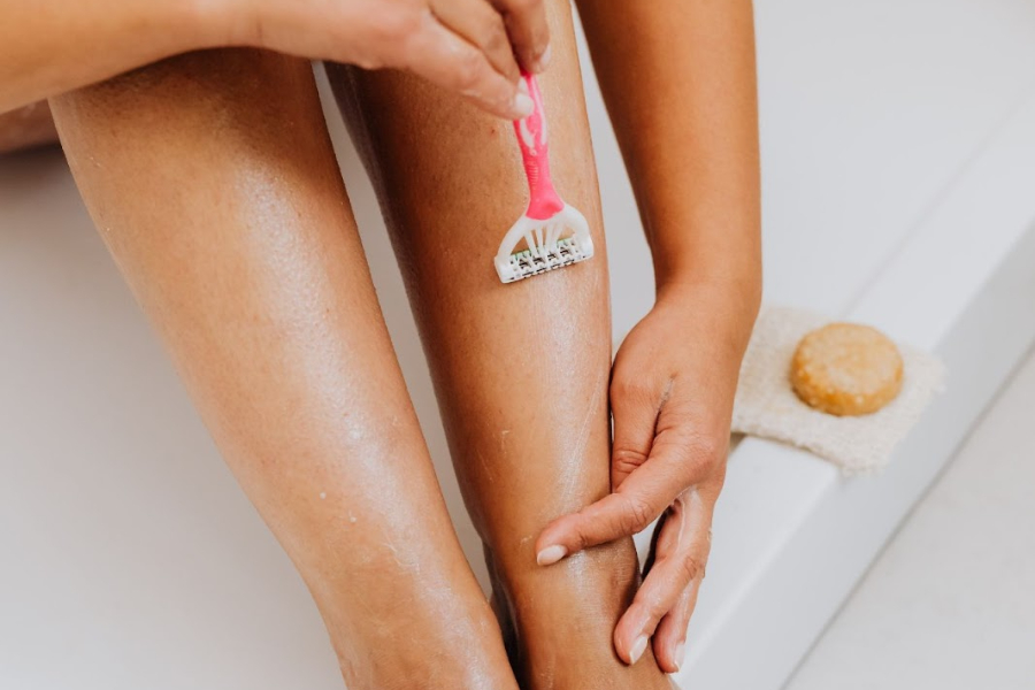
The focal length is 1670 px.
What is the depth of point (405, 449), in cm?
69.9
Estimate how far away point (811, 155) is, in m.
1.078
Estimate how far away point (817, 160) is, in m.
1.076
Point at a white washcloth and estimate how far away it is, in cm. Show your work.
Location: (815, 426)
Edge pixels: (742, 373), (912, 426)
Size in pixels = √((912 - 742)² + (426 - 373)²) = 178 px
Real size ≈ 9.3 cm
Distance = focal length · real size / size in pixels = 1670 · 9.3 / 178 = 87.3 cm
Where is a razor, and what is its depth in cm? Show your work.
Location: (545, 209)
Edge pixels: (534, 76), (543, 271)
Size in pixels = √((543 - 534)² + (271 - 76)²) = 195 px
Real size ≈ 8.6 cm
Distance = focal length · real size / size in pixels = 1670 · 8.6 / 195 = 73.7 cm
